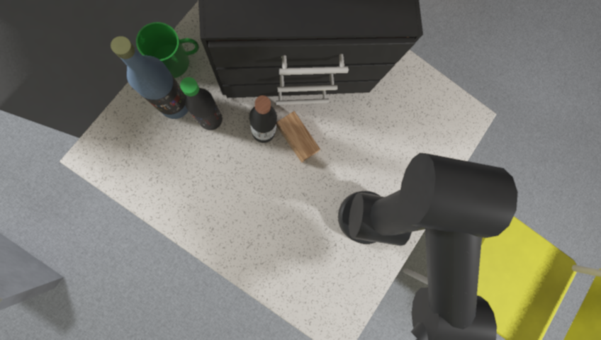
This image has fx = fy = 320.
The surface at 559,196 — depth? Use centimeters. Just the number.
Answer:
185.3
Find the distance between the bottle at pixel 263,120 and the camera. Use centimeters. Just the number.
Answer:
64.1
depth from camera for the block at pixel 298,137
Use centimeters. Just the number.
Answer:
78.3
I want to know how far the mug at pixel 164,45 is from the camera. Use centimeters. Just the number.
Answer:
80.8
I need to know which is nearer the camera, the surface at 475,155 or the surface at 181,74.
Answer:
surface at 181,74
